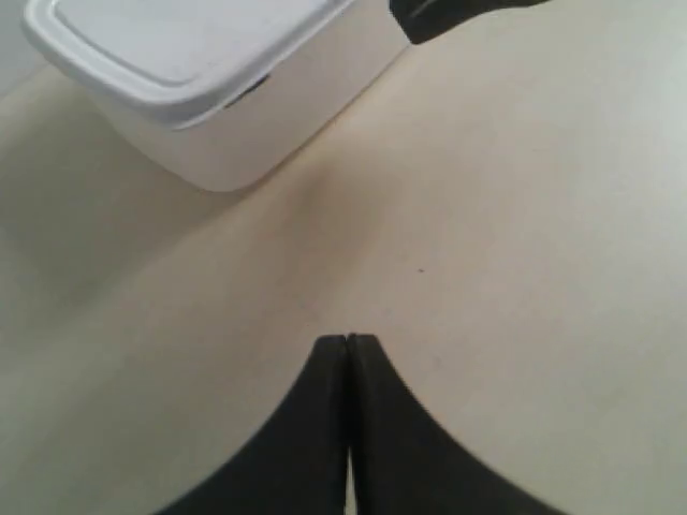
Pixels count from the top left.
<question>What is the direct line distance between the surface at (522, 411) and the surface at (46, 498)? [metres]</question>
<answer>0.16 metres</answer>
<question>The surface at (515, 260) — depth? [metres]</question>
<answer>0.20 metres</answer>
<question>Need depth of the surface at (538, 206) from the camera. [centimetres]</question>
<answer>22 centimetres</answer>
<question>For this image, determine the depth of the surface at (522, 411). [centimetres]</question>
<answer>18 centimetres</answer>
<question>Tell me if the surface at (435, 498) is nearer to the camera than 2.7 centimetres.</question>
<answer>no</answer>
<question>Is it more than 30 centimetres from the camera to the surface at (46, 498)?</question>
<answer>no</answer>
